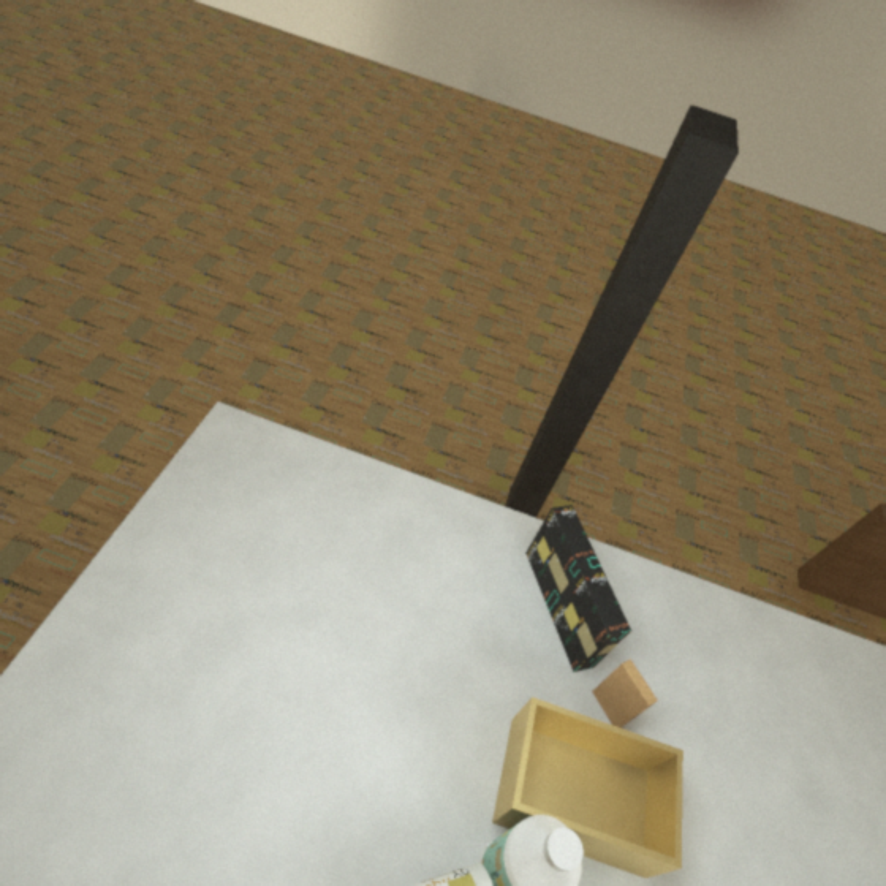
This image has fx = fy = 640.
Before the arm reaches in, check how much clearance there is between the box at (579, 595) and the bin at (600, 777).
8cm
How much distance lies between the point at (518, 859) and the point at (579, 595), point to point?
30cm
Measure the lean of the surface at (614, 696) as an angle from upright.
0°
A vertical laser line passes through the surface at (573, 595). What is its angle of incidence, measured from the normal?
90°
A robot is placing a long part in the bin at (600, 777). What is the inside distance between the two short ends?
16cm
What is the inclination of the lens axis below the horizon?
49°
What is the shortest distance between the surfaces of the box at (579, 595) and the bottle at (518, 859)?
20cm
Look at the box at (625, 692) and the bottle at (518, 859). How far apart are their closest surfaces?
17cm
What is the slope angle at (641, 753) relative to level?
90°
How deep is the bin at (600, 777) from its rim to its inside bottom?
7cm
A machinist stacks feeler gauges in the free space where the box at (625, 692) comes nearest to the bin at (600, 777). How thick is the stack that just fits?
3cm
